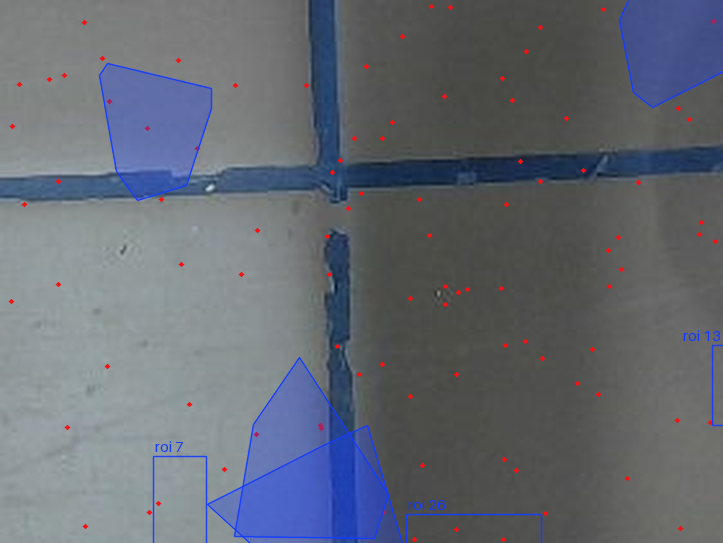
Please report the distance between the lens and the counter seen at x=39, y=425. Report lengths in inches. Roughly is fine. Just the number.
19
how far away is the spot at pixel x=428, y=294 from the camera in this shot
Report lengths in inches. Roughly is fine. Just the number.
19
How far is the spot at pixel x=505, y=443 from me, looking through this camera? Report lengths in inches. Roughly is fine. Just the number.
20
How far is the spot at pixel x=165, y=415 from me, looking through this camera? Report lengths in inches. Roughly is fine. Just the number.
19
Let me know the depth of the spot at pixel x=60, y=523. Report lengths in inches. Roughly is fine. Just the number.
19
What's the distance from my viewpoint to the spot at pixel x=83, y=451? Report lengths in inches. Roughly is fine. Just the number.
19
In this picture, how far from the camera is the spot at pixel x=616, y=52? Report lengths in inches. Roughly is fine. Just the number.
18
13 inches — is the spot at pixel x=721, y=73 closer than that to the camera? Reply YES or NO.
NO
